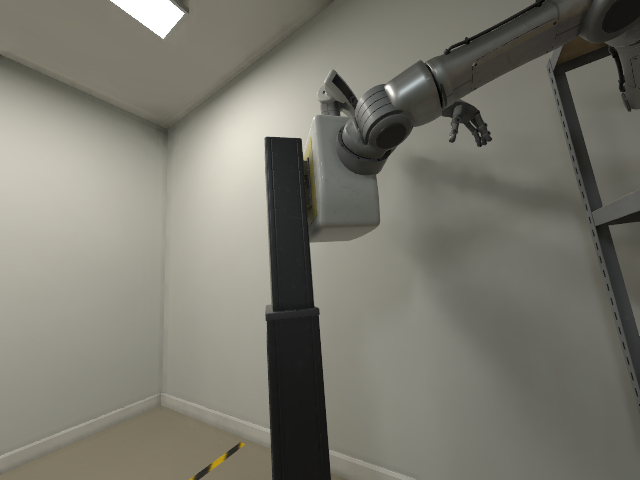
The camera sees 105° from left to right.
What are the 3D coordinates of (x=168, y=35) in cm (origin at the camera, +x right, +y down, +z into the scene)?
(-101.2, -136.5, 163.2)

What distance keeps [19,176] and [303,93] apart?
2.039 meters

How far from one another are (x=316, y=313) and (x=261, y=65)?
2.052m

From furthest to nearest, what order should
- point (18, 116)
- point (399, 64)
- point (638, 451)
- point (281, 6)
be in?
point (18, 116), point (281, 6), point (399, 64), point (638, 451)

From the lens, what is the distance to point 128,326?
206.8cm

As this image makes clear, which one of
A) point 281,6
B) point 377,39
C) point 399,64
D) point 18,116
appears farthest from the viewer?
point 18,116

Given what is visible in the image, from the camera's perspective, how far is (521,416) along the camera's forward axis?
88.7cm

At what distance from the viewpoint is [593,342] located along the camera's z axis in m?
0.808

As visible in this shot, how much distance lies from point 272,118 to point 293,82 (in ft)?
0.894

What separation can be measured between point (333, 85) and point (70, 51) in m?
2.264

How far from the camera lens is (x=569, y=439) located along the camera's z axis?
32.16 inches

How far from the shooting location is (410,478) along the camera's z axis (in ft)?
3.457

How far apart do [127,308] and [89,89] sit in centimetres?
186.7

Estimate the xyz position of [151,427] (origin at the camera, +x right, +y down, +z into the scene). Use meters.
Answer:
(-1.249, 1.390, 1.812)

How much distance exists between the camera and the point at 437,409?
103.1 cm

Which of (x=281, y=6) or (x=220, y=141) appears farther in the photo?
(x=220, y=141)

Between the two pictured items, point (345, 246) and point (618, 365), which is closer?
point (618, 365)

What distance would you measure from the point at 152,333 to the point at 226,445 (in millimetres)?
1229

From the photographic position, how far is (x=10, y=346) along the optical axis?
1547 mm

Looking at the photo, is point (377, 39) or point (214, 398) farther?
point (214, 398)

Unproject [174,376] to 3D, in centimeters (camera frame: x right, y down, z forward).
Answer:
(-125.8, 118.1, 211.5)

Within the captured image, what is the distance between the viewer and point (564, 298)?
2.805ft

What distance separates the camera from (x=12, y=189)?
1.654 meters
